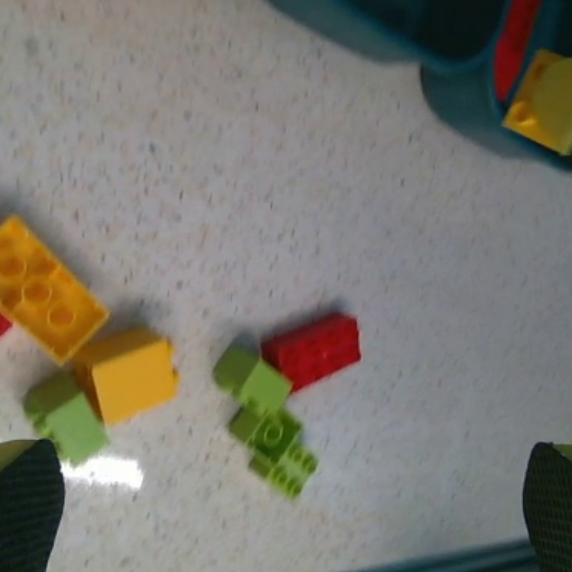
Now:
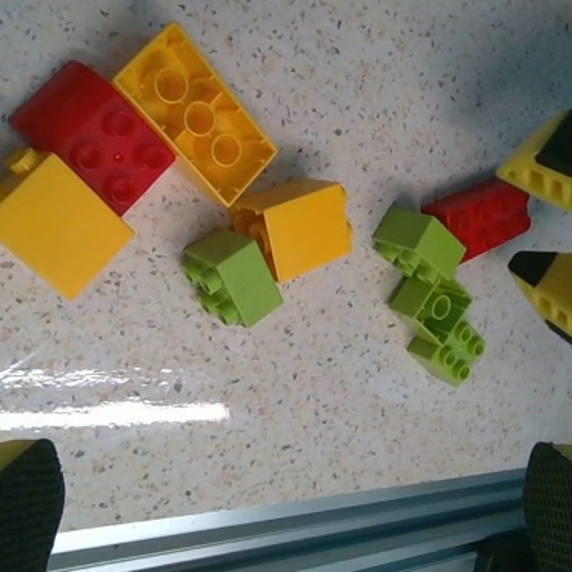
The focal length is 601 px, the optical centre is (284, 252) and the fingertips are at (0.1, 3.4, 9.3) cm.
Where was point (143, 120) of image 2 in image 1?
out of view
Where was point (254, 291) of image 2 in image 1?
[81, 434]
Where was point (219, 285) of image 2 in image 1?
[47, 432]
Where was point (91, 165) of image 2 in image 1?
out of view
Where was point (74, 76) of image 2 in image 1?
out of view
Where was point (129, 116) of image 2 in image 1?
out of view
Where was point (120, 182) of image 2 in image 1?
out of view
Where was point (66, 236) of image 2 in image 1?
out of view
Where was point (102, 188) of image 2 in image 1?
out of view
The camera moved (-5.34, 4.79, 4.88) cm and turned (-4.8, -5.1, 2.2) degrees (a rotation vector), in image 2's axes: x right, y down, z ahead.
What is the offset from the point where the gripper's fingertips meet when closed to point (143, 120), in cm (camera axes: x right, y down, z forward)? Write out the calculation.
Match in image 1: out of view, so can't triangulate
Estimated depth ≈ 21.0 cm
Right of the camera = (x - centre x) × depth / focal length = (143 - 284) × 21.0 / 601 = -4.9 cm
Down from the camera = (y - centre y) × depth / focal length = (120 - 252) × 21.0 / 601 = -4.6 cm
Offset = (right, down, depth) - fingertips = (-4.9, -4.6, 21.0) - (0.1, 3.4, 9.3) = (-5.0, -8.0, 11.7) cm
Is that point where the fingertips would close? no
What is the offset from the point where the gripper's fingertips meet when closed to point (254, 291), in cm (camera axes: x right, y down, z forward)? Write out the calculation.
Match in image 1: (81, 434)
Lens distortion: small
With the camera's turn undone = (81, 434) rotated by (4.8, 5.1, -2.2) degrees = (148, 383)
Disparity in x = 148 - 254 = -106 px
Pixels from centre = 148 - 284 = -136 px
Depth = (focal length × move right - pixels from centre × move ahead) / disparity = (601 × (-5.34) - (-136) × 4.88) / (-106) = (-3209.34 - (-663.68)) / (-106) = -2545.66 / (-106) = 24.0 cm
Right of the camera = (x - centre x) × depth / focal length = (254 - 284) × 24.0 / 601 = -1.2 cm
Down from the camera = (y - centre y) × depth / focal length = (291 - 252) × 24.0 / 601 = 1.6 cm
Offset = (right, down, depth) - fingertips = (-1.2, 1.6, 24.0) - (0.1, 3.4, 9.3) = (-1.3, -1.8, 14.7) cm
Is that point where the fingertips would close? no
